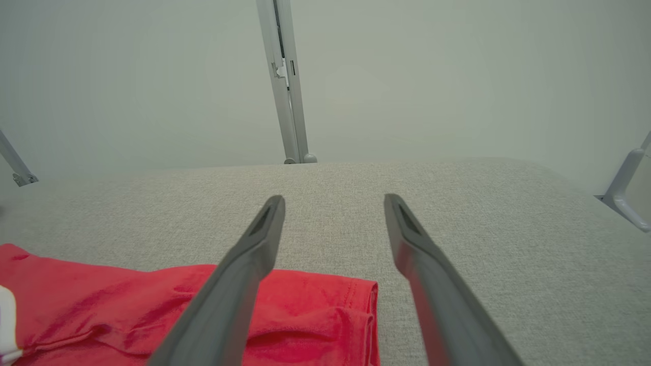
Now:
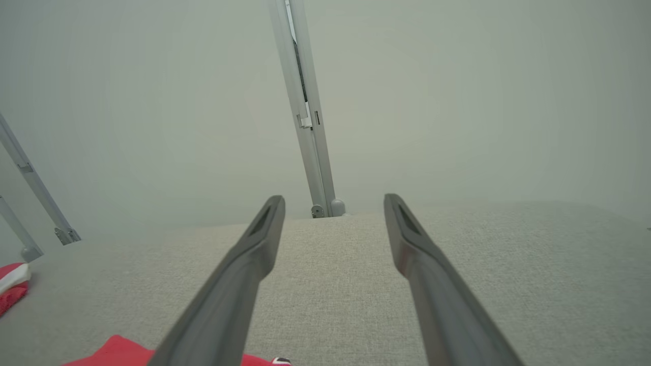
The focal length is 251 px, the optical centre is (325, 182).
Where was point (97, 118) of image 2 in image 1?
[56, 54]
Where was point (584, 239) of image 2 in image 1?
[516, 183]
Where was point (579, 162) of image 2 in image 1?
[532, 130]
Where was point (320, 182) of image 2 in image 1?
[293, 135]
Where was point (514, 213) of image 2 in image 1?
[463, 162]
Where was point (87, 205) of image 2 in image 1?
[48, 149]
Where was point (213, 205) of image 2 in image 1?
[184, 154]
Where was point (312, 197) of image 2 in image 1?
[285, 148]
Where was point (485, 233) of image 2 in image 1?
[435, 176]
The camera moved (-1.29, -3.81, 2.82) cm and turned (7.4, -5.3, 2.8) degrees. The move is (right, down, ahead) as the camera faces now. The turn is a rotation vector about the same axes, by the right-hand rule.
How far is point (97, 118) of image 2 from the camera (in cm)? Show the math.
In image 1: (56, 54)
Lens distortion: too large to triangulate
Depth ≈ 72.6 cm
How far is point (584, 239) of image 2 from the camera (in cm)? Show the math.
In image 1: (516, 183)
Lens distortion: too large to triangulate
Depth ≈ 29.1 cm
